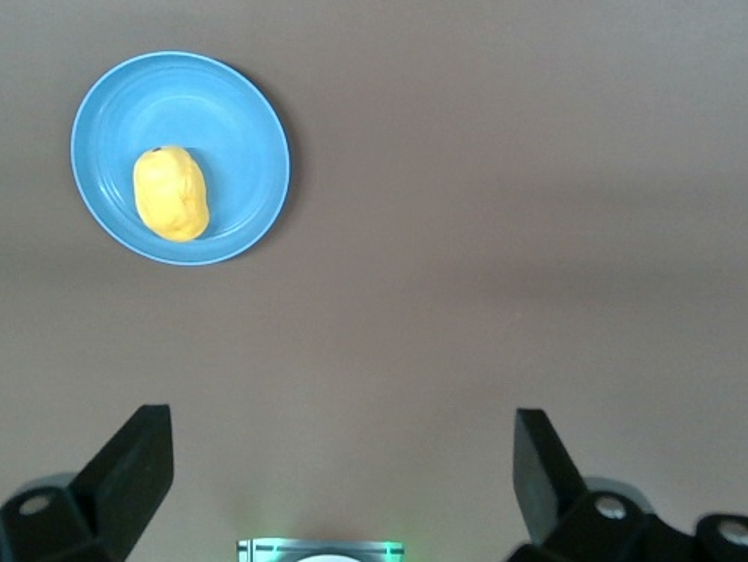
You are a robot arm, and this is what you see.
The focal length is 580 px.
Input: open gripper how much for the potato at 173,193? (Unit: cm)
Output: 6
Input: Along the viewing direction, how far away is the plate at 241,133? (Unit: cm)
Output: 54
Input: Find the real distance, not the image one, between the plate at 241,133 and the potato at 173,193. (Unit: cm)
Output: 8
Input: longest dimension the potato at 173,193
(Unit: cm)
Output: 9
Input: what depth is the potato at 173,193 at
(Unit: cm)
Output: 51
